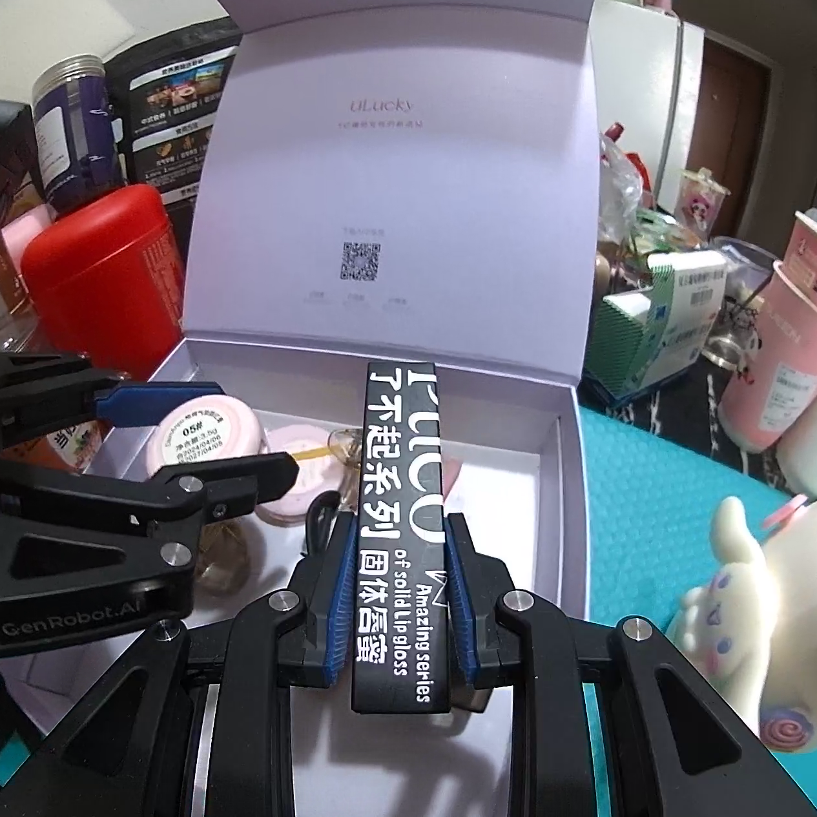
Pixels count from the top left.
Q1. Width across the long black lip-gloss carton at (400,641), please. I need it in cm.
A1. Around 2.4cm.

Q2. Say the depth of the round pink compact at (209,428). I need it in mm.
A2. Around 133mm.

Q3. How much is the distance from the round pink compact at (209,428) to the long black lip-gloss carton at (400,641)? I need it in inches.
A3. Around 3.8in.

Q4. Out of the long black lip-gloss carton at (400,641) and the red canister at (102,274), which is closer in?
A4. The long black lip-gloss carton.

